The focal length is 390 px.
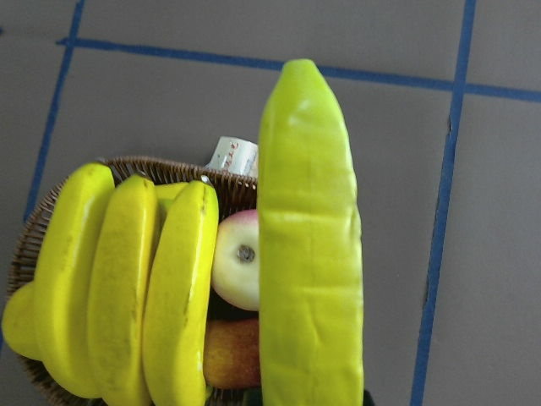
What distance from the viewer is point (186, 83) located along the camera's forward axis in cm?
44.8

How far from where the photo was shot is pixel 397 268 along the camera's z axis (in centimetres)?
39.1

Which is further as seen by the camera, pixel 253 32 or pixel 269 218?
pixel 253 32

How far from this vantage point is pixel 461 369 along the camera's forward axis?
373 millimetres

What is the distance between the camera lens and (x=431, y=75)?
0.42 metres

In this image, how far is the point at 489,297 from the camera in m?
0.38

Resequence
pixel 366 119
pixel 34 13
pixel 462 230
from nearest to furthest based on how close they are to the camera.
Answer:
pixel 462 230
pixel 366 119
pixel 34 13

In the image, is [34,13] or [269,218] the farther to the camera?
[34,13]

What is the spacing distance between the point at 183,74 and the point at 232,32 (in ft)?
0.25

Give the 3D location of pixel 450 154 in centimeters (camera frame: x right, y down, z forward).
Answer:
(18.5, -4.9, 40.4)

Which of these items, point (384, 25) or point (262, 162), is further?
point (384, 25)

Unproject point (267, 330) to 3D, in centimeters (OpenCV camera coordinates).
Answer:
(-0.1, 3.7, 11.3)

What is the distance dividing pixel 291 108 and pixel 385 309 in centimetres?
32.3

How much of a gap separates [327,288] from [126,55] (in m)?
0.45

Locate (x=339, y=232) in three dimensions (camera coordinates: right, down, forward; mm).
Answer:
(19, 8, 108)

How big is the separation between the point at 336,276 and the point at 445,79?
380 millimetres

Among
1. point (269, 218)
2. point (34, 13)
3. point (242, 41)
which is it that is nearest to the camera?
point (269, 218)

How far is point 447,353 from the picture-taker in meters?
0.38

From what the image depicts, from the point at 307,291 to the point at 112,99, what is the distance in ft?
1.41

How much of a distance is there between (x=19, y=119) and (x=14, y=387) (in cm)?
31.1

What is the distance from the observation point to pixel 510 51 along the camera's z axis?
40.9 cm

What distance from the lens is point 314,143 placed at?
0.359 ft

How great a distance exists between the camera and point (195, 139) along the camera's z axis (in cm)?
44.0
